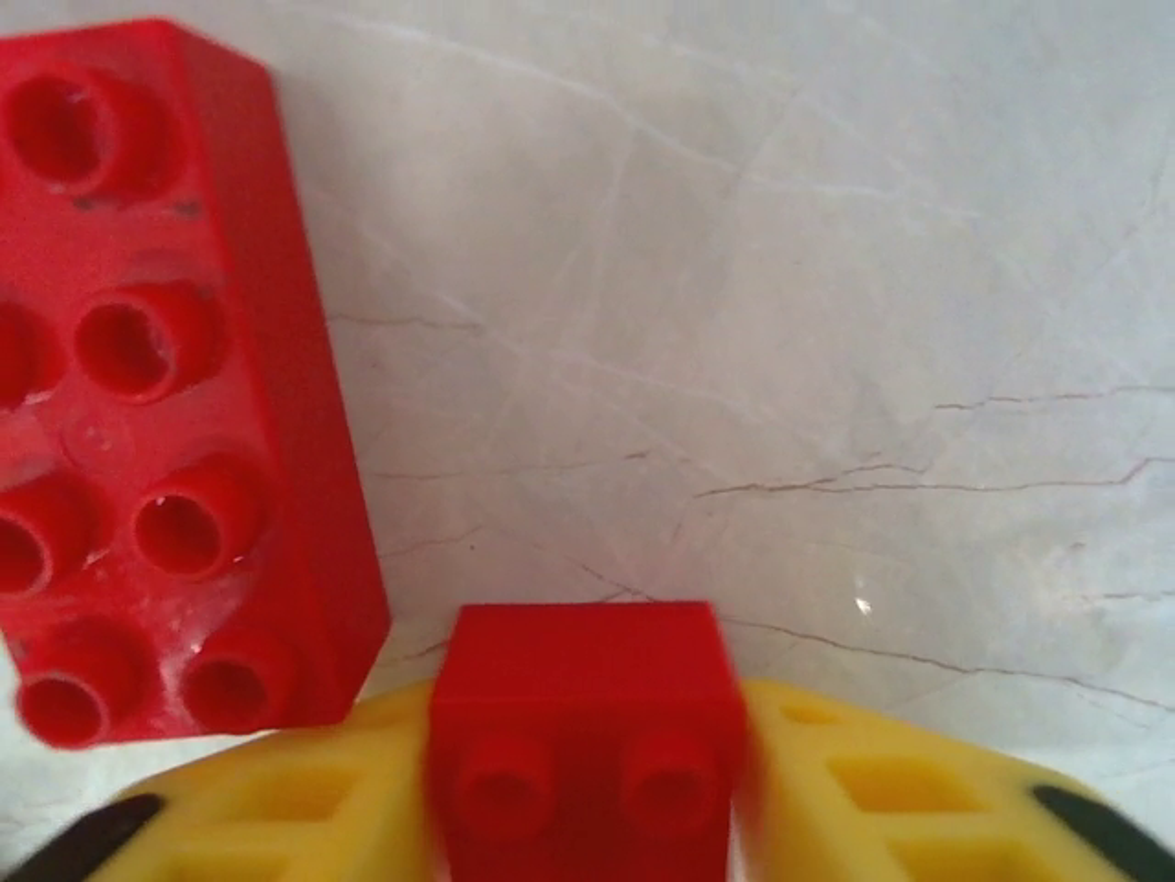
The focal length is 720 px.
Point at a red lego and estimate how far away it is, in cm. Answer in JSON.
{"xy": [584, 743], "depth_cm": 7.4}
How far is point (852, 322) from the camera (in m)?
0.078
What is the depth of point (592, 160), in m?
0.073
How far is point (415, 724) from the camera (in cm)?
7.6
